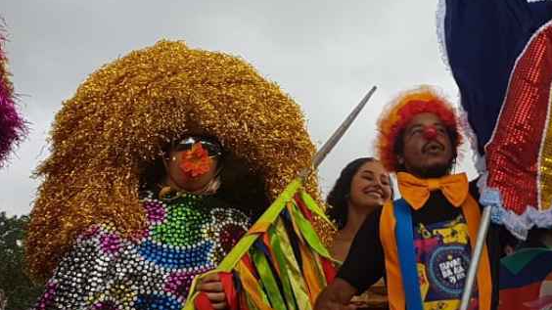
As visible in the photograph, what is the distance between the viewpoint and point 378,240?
3826 mm

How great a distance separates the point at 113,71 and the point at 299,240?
1.32m

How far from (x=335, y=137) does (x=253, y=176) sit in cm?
64

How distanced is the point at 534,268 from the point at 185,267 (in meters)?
1.56

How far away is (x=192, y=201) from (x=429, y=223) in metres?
1.32

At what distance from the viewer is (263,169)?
16.0 feet

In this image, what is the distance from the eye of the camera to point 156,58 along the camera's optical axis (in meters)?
4.95

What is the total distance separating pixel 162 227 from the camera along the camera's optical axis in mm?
4635

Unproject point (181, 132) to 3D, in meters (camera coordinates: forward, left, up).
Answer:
(4.79, 0.44, 0.11)

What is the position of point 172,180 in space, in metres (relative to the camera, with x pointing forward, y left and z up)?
(4.83, 0.48, -0.12)

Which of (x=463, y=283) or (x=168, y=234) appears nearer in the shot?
(x=463, y=283)

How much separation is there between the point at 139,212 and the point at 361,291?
1.24 m

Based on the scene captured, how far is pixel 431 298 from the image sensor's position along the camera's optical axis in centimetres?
373

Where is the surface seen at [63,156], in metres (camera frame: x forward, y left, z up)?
(4.82, 0.98, -0.01)

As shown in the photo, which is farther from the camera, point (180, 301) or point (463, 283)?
point (180, 301)

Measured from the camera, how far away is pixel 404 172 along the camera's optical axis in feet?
13.5

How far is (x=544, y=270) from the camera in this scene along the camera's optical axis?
4399mm

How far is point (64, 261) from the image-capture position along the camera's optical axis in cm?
460

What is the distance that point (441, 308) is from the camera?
3.71 meters

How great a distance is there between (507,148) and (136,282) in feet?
5.60
